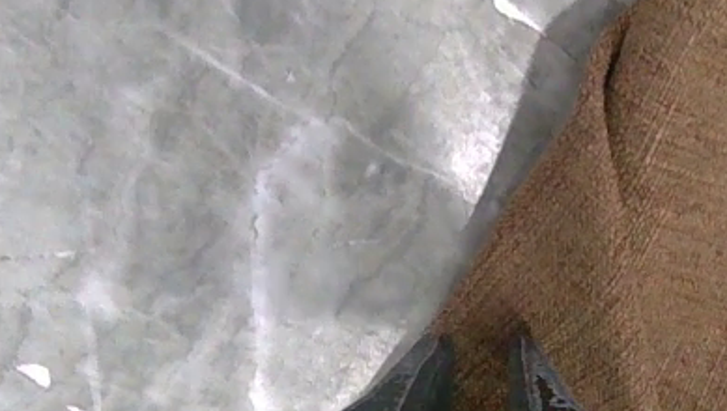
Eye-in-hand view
Input: distance from camera to the point at <509, 174>?
[A] 145 mm
[B] 280 mm
Output: A
Input: What's the z-distance of the point at <486, 376> from the camera?
[A] 680 mm
[B] 318 mm
[C] 1455 mm
[D] 149 mm
Output: D
Input: What's the z-distance of the point at <662, 253> from the camera?
[A] 98 mm
[B] 143 mm
[C] 207 mm
Output: B
